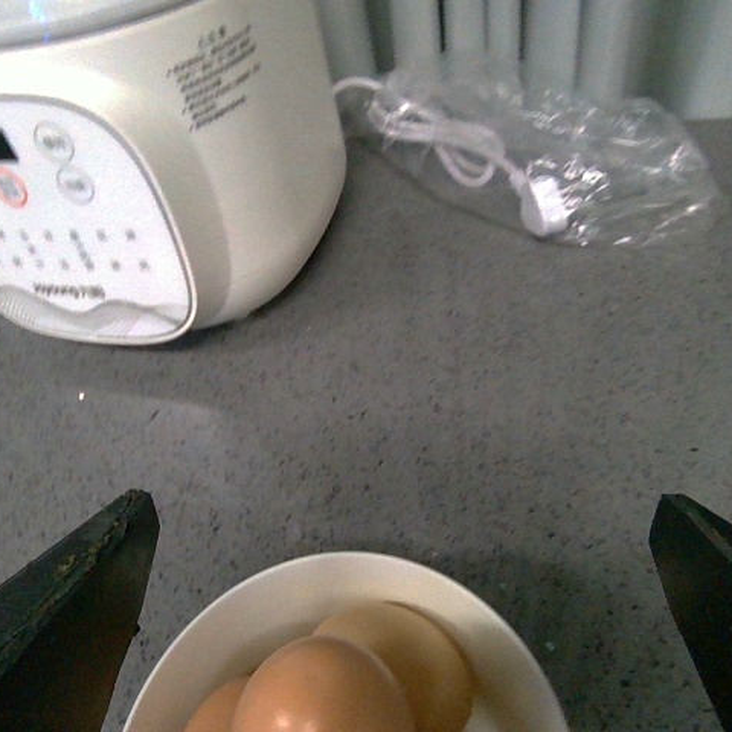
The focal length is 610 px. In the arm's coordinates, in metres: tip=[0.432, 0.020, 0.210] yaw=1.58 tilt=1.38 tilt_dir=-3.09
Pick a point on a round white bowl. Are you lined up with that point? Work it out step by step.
Round white bowl: pixel (275, 609)
Where the gripper would land, going straight down: (440, 714)
Error right in the image ≈ -0.048 m
Error up in the image ≈ 0.032 m
Image right, in the arm's axes = (cos(yaw), sin(yaw)) = (cos(1.58), sin(1.58)) = (-0.009, 1.000)
Image up, in the arm's axes = (-sin(yaw), cos(yaw)) = (-1.000, -0.009)
Move = error right * image right + error up * image up = -0.048 * (-0.009, 1.000) + 0.032 * (-1.000, -0.009) = (-0.032, -0.048) m
Goal = tip + move = (0.432, 0.020) + (-0.032, -0.048) = (0.400, -0.028) m
Distance to move = sqrt((-0.032)^2 + (-0.048)^2) = 0.058 m
Lined up (within 0.02 m)? 0.058 >= 0.02, so no
